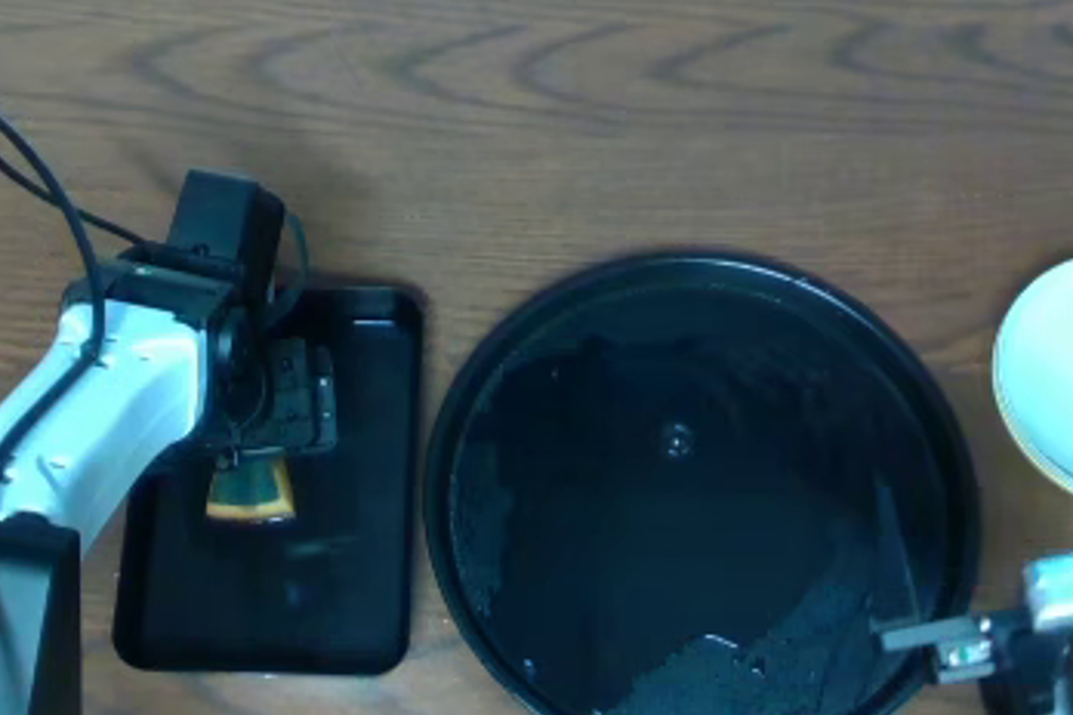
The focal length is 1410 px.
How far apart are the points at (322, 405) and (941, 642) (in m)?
0.391
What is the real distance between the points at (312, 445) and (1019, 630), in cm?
41.3
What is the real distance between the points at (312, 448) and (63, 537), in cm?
37.8
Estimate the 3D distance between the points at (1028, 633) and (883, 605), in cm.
6.1
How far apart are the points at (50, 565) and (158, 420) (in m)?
0.158
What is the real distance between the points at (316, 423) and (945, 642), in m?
0.391
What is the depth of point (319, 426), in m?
0.853
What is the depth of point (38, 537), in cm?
47.7
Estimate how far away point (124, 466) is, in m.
0.587
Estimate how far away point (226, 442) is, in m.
0.834
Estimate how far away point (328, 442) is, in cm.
85.2
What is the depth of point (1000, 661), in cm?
61.2
